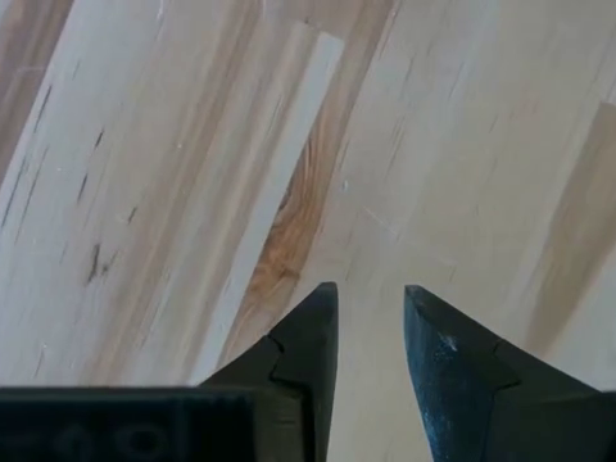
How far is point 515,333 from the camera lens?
14.8 centimetres

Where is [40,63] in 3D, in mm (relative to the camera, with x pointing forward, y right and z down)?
(143, -88, -55)

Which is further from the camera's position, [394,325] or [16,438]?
[394,325]

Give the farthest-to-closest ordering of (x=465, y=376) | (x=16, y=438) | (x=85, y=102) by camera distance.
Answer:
(x=85, y=102)
(x=465, y=376)
(x=16, y=438)

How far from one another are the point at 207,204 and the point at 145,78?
47mm

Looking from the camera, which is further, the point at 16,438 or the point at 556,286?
the point at 556,286

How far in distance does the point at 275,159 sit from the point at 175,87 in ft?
0.135

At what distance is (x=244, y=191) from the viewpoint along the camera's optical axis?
0.476 ft

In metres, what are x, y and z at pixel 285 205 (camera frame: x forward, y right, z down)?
(0.145, -0.007, -0.009)

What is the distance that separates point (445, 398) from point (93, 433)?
0.196 feet

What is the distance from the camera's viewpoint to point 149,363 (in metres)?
0.147

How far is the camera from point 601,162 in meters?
0.146

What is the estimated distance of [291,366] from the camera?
6.5cm

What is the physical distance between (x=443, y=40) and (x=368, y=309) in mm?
99

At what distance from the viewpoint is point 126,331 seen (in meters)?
0.146

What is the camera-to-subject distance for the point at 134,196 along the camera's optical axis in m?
0.145

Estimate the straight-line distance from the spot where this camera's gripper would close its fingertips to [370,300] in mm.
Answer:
39

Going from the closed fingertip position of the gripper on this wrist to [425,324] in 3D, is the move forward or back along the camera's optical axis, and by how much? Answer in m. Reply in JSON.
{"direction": "back", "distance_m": 0.024}

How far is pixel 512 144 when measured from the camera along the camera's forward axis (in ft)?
0.477

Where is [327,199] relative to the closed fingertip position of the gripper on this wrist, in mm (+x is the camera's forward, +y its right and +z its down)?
(37, -11, -31)

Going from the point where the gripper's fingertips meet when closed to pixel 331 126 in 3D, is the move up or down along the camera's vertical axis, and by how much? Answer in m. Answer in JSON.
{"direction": "up", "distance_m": 0.056}

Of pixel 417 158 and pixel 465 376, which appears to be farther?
pixel 417 158

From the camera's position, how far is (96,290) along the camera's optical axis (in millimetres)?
146

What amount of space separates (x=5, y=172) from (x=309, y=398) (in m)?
0.136

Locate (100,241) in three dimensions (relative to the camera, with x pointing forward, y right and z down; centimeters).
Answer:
(14.5, -7.0, 0.4)

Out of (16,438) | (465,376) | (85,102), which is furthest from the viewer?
(85,102)
